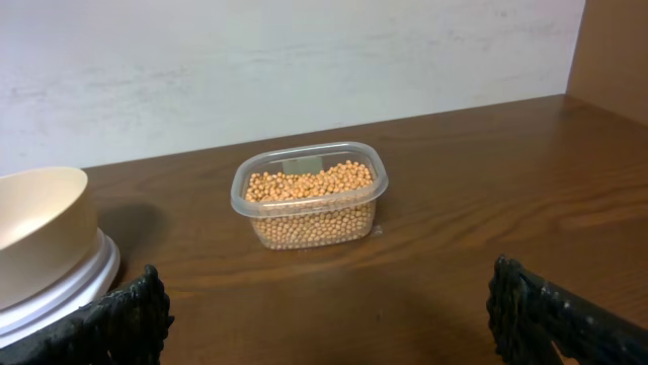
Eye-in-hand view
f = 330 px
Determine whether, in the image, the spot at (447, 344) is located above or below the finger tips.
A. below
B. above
A.
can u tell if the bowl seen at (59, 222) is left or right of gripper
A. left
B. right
A.
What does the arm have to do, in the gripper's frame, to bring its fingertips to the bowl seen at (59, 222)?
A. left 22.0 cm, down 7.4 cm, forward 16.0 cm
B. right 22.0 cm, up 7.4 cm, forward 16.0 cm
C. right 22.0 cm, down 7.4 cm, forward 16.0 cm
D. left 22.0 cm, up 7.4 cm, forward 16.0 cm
A.
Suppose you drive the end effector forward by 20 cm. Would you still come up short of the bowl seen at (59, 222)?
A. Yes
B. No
B.
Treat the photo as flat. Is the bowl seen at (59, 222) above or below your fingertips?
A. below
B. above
B.
